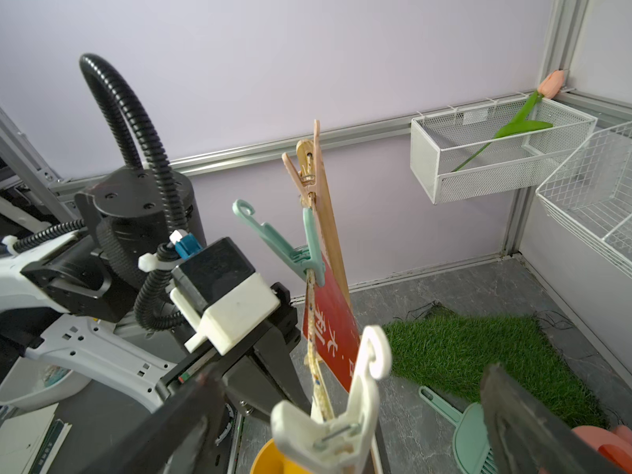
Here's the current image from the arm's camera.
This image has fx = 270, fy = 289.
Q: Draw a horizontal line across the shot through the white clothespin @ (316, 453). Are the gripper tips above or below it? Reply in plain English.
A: The gripper tips appear above the white clothespin @ (316, 453) in the shot.
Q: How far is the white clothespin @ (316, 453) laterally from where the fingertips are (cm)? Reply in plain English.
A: To line the gripper up with the white clothespin @ (316, 453), it needs to move 1.1 cm to the left.
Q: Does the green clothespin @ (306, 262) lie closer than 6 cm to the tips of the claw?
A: no
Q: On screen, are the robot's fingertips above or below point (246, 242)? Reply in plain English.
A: The robot's fingertips appear below point (246, 242) in the photo.
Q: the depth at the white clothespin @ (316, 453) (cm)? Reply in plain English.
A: The estimated depth of the white clothespin @ (316, 453) from the camera is 8.6 cm.
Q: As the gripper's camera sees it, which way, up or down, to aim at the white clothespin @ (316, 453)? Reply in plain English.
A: In the camera picture, the jaws need to travel toward the white clothespin @ (316, 453) by going down.
